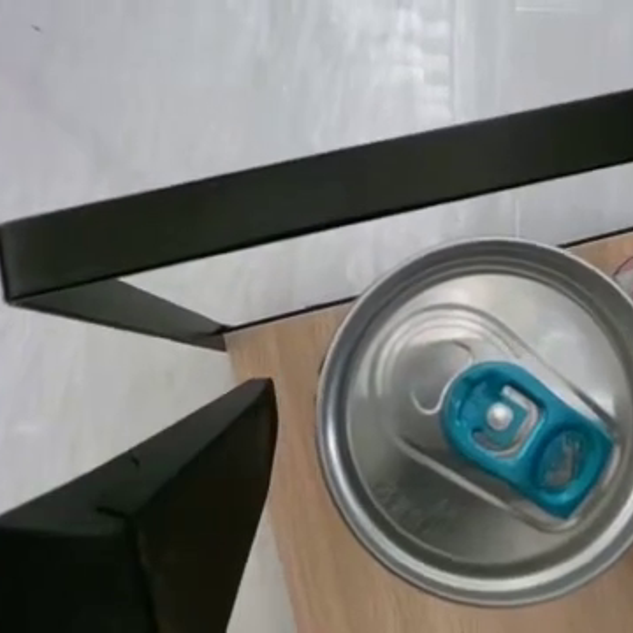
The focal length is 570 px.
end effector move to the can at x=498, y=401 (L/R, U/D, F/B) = 0.01 meters right, 0.01 meters up, 0.02 meters back
